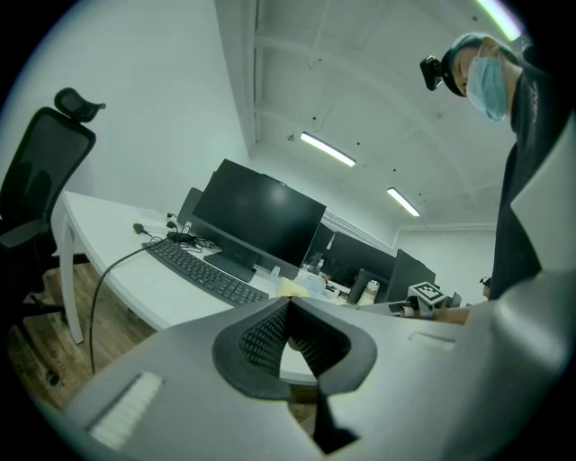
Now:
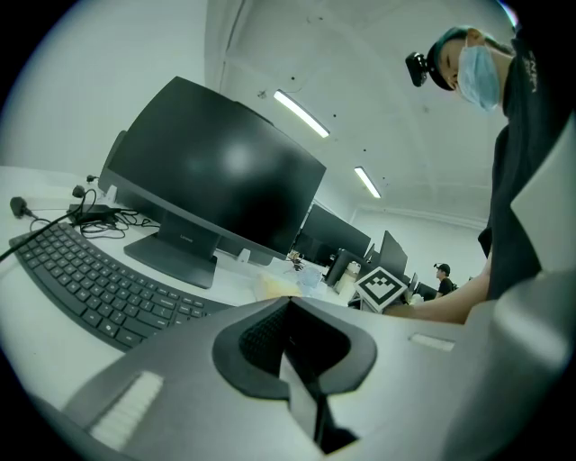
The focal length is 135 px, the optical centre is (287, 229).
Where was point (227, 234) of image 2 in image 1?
[263, 253]
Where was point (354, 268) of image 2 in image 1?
[372, 286]
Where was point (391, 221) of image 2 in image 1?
[436, 239]
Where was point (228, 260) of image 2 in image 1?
[264, 273]
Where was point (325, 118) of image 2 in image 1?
[349, 148]
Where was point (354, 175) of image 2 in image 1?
[388, 196]
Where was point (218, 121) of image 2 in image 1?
[254, 188]
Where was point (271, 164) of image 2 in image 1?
[287, 210]
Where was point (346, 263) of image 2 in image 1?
[365, 282]
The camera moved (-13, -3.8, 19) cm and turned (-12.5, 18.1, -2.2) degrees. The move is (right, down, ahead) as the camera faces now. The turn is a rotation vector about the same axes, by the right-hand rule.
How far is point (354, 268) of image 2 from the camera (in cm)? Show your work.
Same point in image 1: (372, 286)
Lens distortion: too large to triangulate
Depth: about 73.1 cm
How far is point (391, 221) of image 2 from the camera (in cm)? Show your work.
Same point in image 1: (436, 239)
Lens distortion: too large to triangulate
Depth: about 363.8 cm
